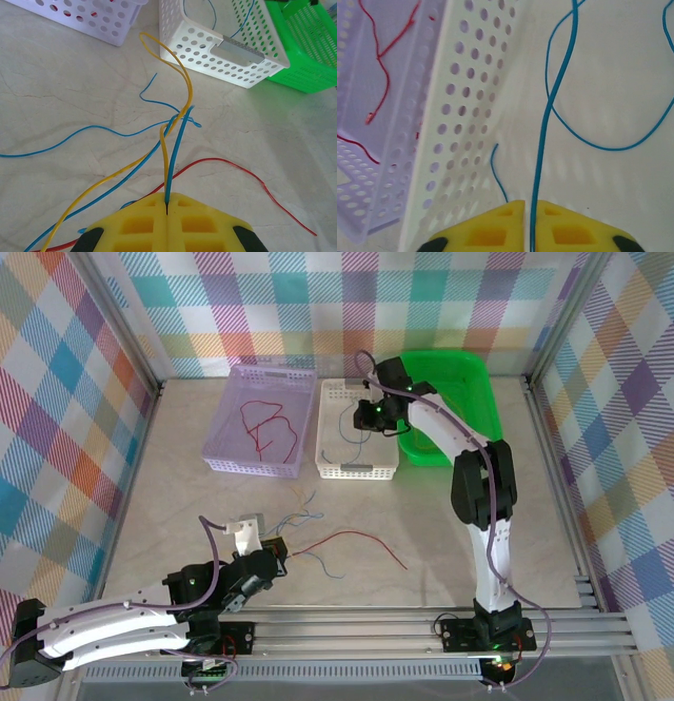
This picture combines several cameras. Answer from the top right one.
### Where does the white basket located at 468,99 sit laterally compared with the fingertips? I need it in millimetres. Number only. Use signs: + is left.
+47

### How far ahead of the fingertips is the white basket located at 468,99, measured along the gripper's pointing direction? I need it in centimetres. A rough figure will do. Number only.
11

